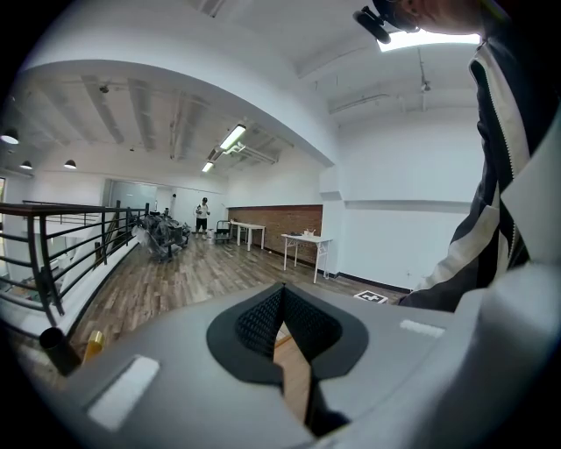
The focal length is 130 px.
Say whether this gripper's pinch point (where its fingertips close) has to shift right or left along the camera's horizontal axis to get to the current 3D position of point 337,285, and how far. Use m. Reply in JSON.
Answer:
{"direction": "right", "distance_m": 0.910}

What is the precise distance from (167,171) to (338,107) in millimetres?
6023

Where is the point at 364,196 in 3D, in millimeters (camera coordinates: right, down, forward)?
(1386, -400, 2022)

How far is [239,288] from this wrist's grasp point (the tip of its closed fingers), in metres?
1.963

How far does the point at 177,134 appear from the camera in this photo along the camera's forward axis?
2.869 meters

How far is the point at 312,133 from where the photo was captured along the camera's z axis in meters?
1.691

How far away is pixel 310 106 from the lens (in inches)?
64.99

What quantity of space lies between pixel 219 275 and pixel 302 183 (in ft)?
8.589

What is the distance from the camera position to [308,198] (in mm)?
2969

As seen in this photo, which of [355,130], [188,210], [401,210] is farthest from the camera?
[188,210]

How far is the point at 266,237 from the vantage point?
411.2 centimetres

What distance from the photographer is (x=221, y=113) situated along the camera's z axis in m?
2.386

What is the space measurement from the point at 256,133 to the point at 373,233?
3431mm

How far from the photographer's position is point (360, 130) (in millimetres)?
2011

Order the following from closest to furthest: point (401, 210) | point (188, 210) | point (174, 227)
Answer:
point (401, 210) < point (174, 227) < point (188, 210)

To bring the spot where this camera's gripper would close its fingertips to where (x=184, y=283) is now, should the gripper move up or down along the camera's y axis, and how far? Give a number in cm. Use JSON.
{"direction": "down", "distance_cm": 86.9}

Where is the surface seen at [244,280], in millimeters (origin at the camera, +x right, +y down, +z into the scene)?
(-615, 982, 2015)

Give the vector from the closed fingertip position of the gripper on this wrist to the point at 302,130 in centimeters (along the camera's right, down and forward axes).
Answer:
(25.9, -124.3, 142.6)

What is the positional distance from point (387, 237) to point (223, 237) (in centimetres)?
479.1

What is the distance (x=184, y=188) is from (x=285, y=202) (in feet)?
14.442

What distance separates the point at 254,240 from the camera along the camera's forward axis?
4.541m

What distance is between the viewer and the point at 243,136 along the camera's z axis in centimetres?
310.2

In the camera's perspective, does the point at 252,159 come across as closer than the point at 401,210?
No

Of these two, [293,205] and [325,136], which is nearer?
[325,136]

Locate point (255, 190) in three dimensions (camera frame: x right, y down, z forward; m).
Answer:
(-0.936, -1.031, 4.470)

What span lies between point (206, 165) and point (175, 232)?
2754 mm
